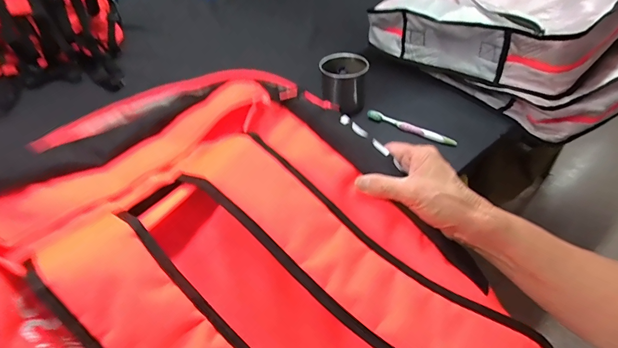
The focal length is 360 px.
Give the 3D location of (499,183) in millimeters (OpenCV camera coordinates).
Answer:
(639, 31, 1223)

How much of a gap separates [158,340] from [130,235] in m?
0.08

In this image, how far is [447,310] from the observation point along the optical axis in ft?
1.09

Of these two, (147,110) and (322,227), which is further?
(147,110)

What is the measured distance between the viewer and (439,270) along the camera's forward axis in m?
0.35

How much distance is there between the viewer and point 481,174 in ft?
4.02

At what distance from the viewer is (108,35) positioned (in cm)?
104.6

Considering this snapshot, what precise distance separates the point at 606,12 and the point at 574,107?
0.20m

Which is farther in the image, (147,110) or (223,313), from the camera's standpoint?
(147,110)

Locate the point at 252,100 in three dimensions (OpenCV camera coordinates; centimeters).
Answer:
(-6.5, -8.4, 41.7)

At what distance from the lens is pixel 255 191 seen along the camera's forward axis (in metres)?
0.36

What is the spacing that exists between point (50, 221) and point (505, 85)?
0.80 m

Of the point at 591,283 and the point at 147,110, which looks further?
the point at 147,110

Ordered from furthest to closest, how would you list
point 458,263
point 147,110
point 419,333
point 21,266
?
point 147,110, point 458,263, point 419,333, point 21,266

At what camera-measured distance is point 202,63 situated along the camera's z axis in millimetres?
1435

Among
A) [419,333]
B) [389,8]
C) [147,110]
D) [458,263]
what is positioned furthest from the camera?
[389,8]

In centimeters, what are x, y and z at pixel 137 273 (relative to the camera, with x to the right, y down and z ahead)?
(-13.3, 7.7, 28.1)

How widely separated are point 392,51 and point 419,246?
2.216ft

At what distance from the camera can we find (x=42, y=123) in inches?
35.10

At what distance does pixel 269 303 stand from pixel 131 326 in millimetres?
126

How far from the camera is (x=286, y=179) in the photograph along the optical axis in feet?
1.19

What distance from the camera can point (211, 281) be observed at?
345 millimetres

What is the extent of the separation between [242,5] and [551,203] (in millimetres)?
1556
